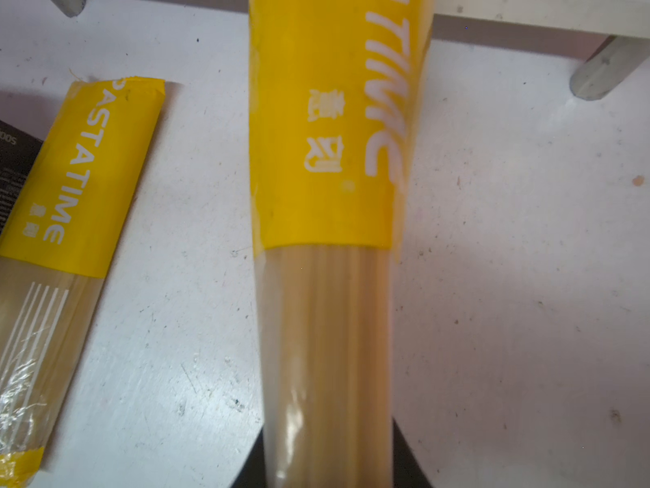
I'd like the distance from the camera to the spot at 533,211. -> About 18.1 cm.
From this vantage point, how far off is the spot at 569,265? -> About 17.2 cm.
Determine whether the spot at 648,434 is positioned at a distance of less than 10 cm from the camera. Reply YES or NO. -> NO.
depth of the spot at 21,287 -> About 18.3 cm.
Is the distance from the camera to the spot at 101,203 smaller than the distance from the camera to the spot at 573,473? Reply YES or NO. -> NO.
Depth of the spot at 174,275 from the viewer? -> About 19.8 cm.
